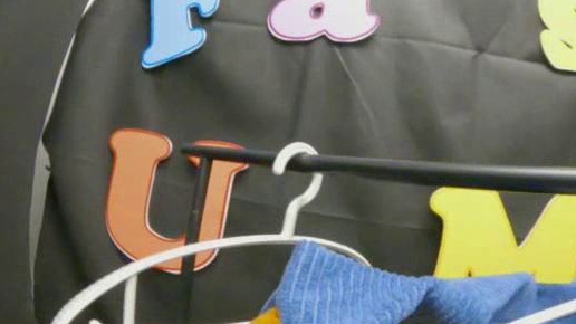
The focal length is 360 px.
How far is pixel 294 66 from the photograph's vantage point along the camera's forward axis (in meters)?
0.644

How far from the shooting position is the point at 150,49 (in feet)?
2.263

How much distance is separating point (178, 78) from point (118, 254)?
417mm

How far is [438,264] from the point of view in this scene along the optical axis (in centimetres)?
52.3

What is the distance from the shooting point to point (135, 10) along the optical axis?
0.719 metres

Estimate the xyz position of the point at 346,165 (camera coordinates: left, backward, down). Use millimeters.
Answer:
(-43, -260, 4)

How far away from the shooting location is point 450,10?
60.5 centimetres

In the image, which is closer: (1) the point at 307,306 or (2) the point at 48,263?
(1) the point at 307,306

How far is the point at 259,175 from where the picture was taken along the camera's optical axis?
61.9cm

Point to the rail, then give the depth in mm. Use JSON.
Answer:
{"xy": [478, 173], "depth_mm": 187}

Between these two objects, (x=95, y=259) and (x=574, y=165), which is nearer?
(x=574, y=165)

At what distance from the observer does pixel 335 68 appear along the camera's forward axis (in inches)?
24.68

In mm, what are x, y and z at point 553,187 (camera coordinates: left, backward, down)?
(-143, -155, 19)

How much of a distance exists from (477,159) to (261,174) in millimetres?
373

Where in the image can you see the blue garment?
[488,321]

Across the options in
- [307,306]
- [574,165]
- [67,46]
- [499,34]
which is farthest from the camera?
[67,46]

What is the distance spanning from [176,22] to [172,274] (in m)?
0.575

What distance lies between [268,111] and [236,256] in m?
0.299

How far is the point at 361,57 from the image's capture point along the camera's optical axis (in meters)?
0.621
